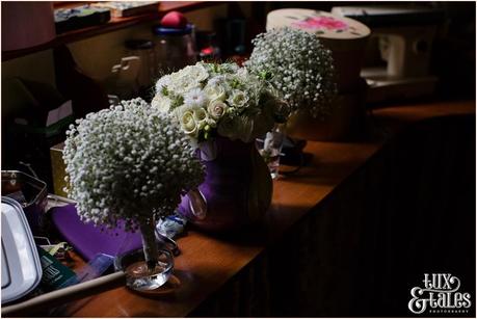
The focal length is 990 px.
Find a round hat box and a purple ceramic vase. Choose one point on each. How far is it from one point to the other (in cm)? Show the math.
Round hat box: pixel (345, 71), depth ≈ 234.4 cm
Purple ceramic vase: pixel (230, 188), depth ≈ 185.5 cm
Difference across the image ≈ 37.5 cm
Depth difference = 234.4 − 185.5 = 48.9 cm
Total distance = √(difference across the image² + depth difference²) = √(37.5² + 48.9²) = 61.6 cm
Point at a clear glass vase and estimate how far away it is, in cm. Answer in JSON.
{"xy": [147, 263], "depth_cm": 176.1}
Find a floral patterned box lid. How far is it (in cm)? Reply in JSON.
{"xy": [320, 25], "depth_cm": 235.1}
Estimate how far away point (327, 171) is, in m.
2.19
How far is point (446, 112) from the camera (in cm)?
263.1
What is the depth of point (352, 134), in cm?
240.1
